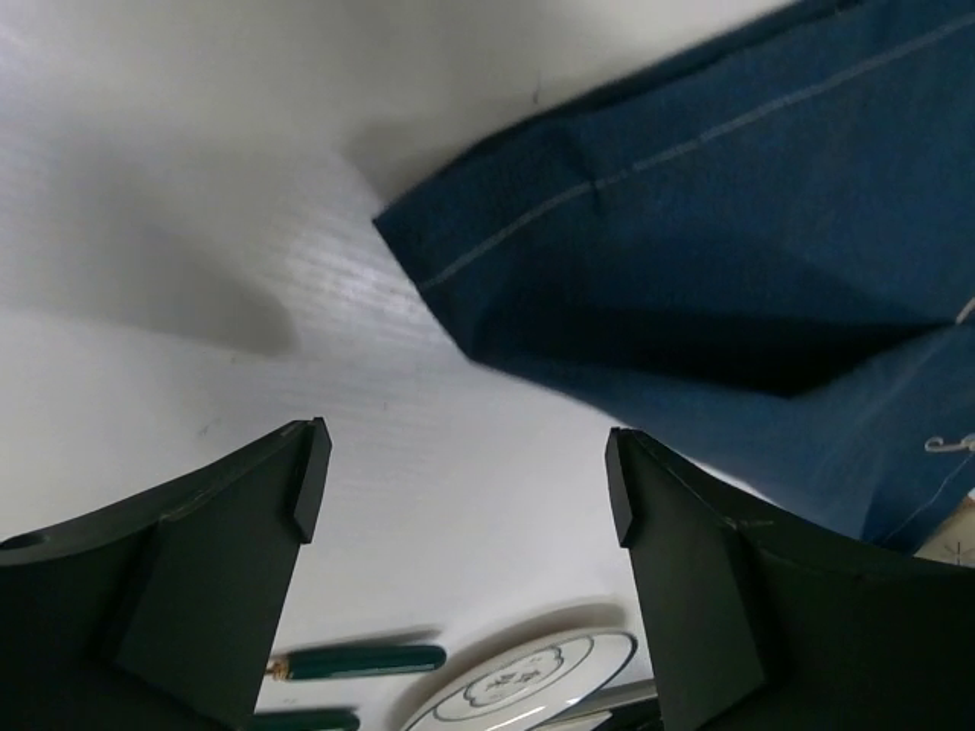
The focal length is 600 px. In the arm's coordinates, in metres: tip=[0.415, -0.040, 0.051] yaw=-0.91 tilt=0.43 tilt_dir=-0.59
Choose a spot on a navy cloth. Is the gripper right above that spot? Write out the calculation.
Navy cloth: at (719, 250)
Going straight down, the gripper lands at: (419, 352)
Error right in the image ≈ 0.099 m
Error up in the image ≈ 0.014 m
Image right, in the arm's axes = (cos(yaw), sin(yaw)) = (cos(-0.91), sin(-0.91)) = (0.614, -0.790)
Image up, in the arm's axes = (-sin(yaw), cos(yaw)) = (0.790, 0.614)
Move = error right × image right + error up × image up = 0.099 × (0.614, -0.790) + 0.014 × (0.790, 0.614) = (0.072, -0.070) m
Target = tip + move = (0.415, -0.040) + (0.072, -0.070) = (0.487, -0.110) m
Distance to move = √(0.072² + (-0.070)²) = 0.100 m
Lined up (within 0.02 m)? 0.100 ≥ 0.02, so no
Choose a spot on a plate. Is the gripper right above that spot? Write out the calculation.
Plate: at (529, 684)
Going straight down, the gripper lands at: (419, 352)
Error right in the image ≈ 0.058 m
Error up in the image ≈ -0.341 m
Image right, in the arm's axes = (cos(yaw), sin(yaw)) = (cos(-0.91), sin(-0.91)) = (0.614, -0.790)
Image up, in the arm's axes = (-sin(yaw), cos(yaw)) = (0.790, 0.614)
Move = error right × image right + error up × image up = 0.058 × (0.614, -0.790) + (-0.341) × (0.790, 0.614) = (-0.234, -0.255) m
Target = tip + move = (0.415, -0.040) + (-0.234, -0.255) = (0.181, -0.295) m
Distance to move = √((-0.234)² + (-0.255)²) = 0.346 m
Lined up (within 0.02 m)? 0.346 ≥ 0.02, so no
